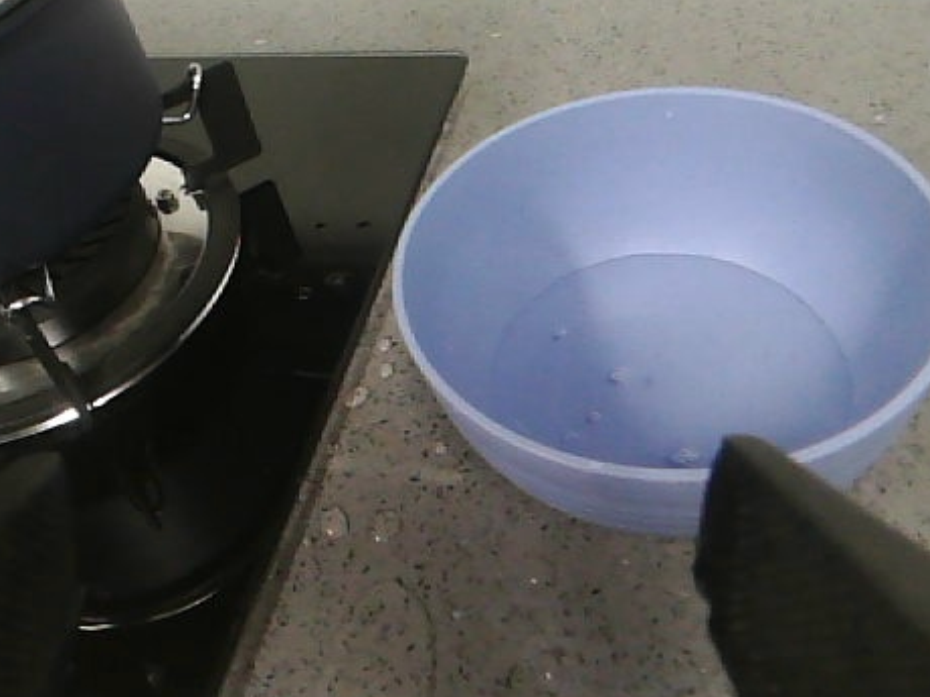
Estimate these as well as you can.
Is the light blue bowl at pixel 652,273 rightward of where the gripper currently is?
Yes
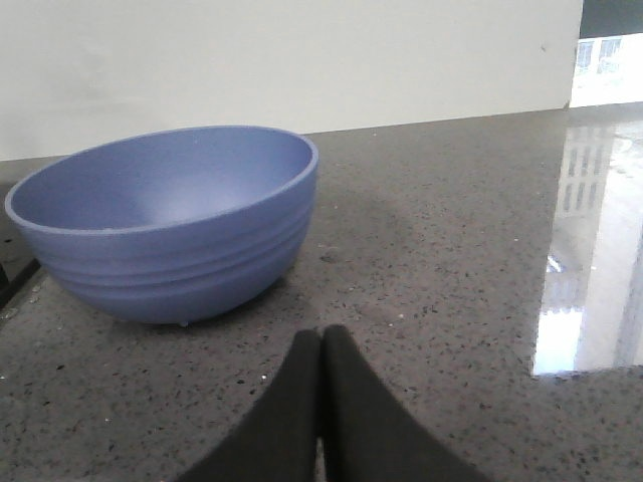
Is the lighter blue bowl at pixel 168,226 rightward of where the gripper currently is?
No
